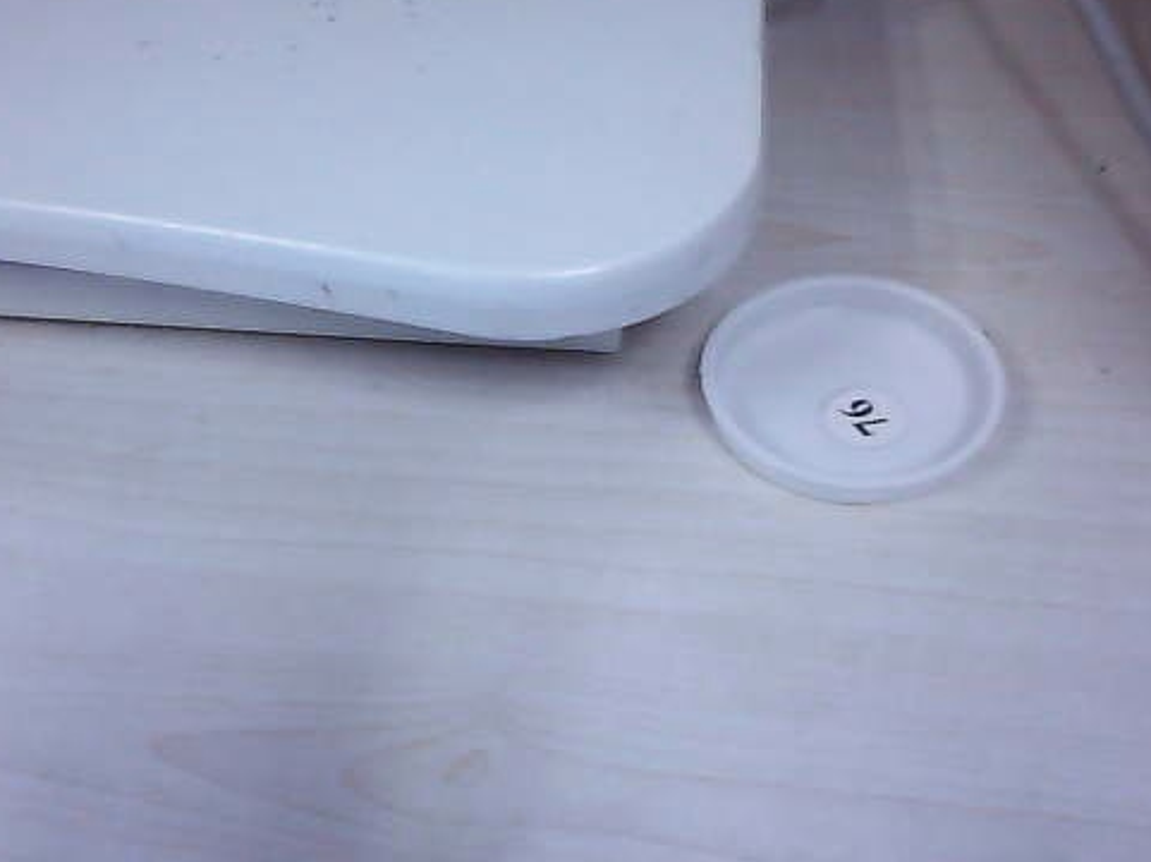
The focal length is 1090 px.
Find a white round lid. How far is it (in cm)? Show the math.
Position in the image: (855, 386)
Opposite edges: (704, 389), (1006, 389)
Size in pixels = 1006 − 704 = 302 px
True size ≈ 7.0 cm
Distance from the camera = focal length × true size / size in pixels = 1090 × 7.0 / 302 = 25.3 cm
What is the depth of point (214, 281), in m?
0.232
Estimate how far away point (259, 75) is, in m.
0.263
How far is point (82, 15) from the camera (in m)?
0.285
